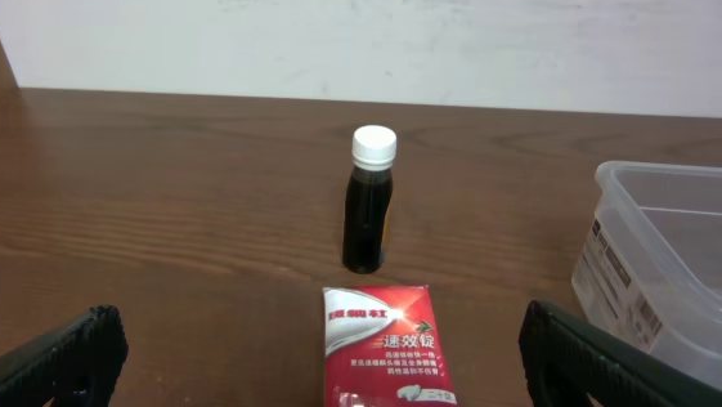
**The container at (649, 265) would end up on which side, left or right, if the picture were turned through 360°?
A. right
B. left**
A

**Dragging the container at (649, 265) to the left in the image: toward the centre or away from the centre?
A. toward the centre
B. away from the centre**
A

